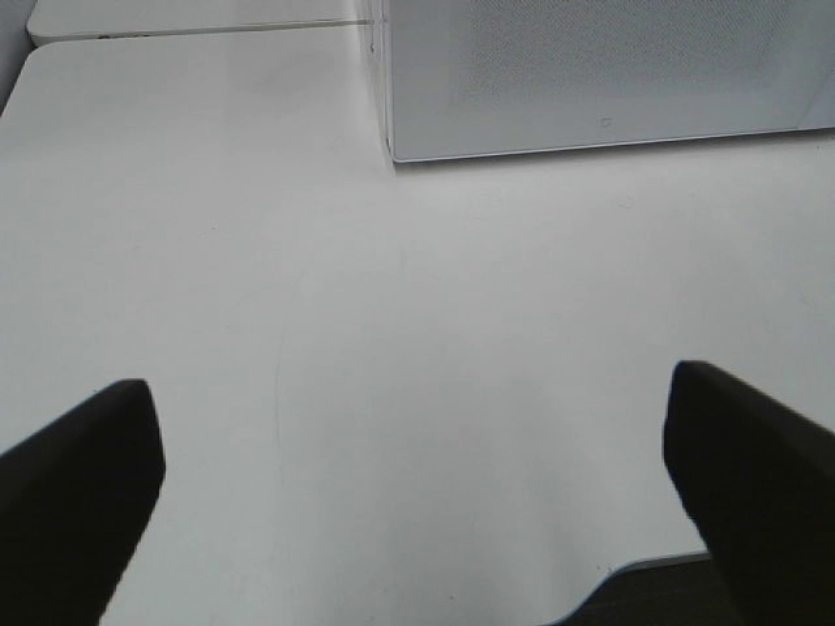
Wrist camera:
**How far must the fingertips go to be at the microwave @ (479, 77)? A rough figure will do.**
approximately 40 cm

